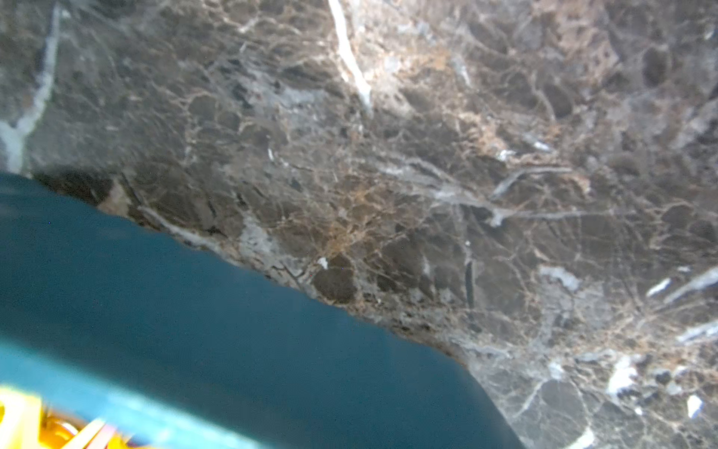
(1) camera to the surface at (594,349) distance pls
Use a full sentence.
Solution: In this image, the depth of the surface at (594,349) is roughly 9.5 cm.
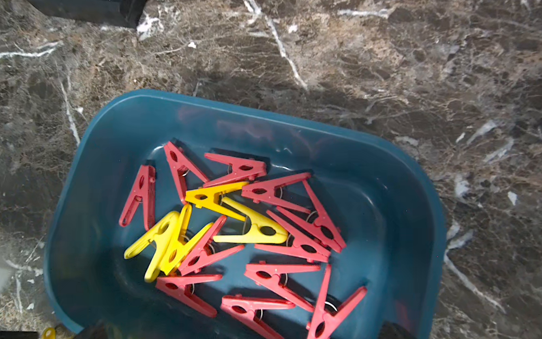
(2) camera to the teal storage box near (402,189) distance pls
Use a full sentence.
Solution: In this image, the depth of the teal storage box near (402,189) is roughly 18.2 cm.
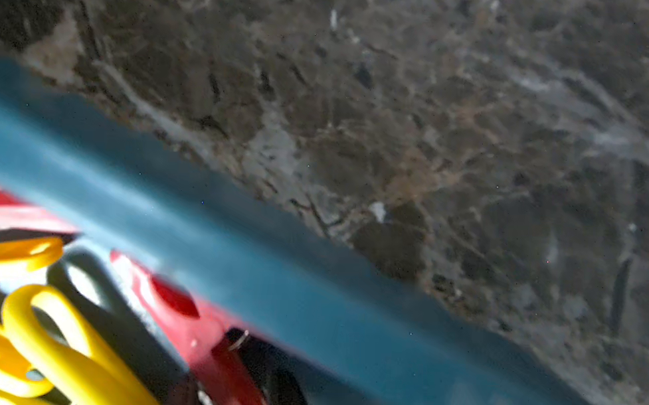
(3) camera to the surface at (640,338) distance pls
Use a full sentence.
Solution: In this image, the depth of the surface at (640,338) is roughly 12.0 cm.
